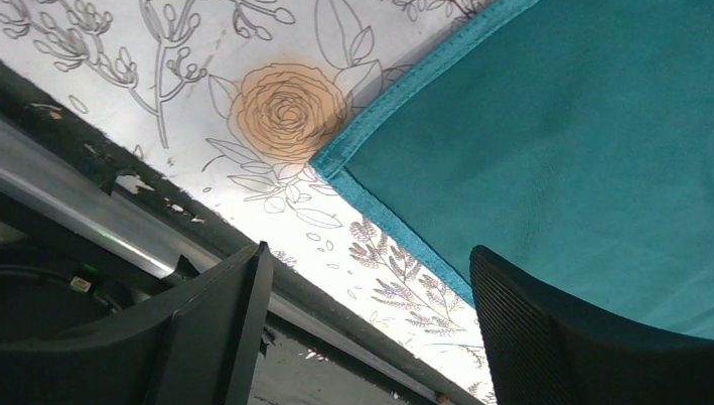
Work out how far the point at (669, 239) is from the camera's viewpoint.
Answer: 19.9cm.
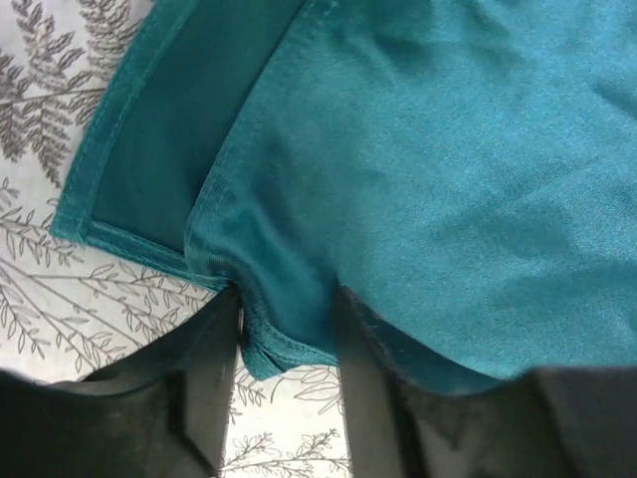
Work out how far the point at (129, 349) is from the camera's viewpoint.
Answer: 15.1cm.
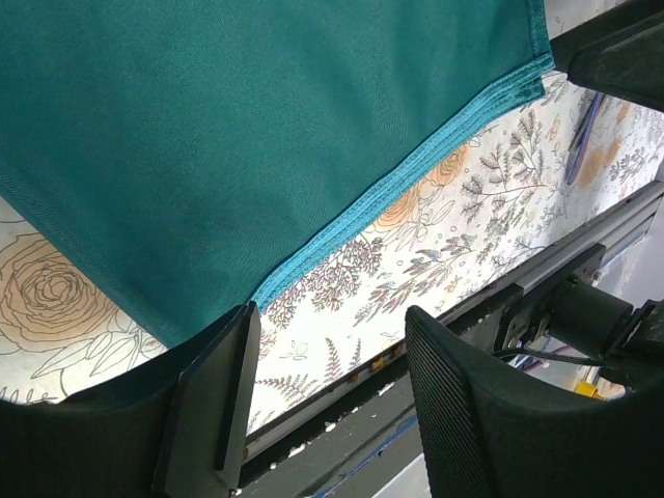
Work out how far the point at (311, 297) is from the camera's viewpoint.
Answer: 21.0cm.
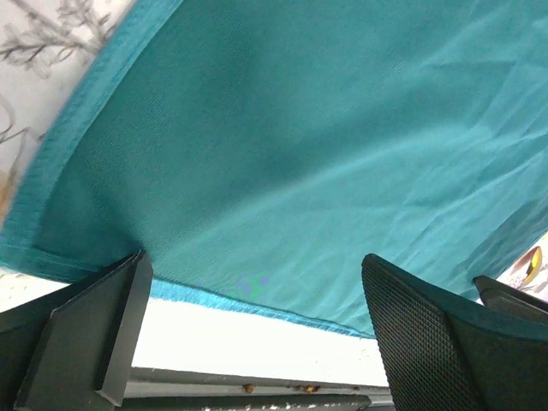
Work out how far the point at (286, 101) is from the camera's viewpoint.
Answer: 14.0cm.
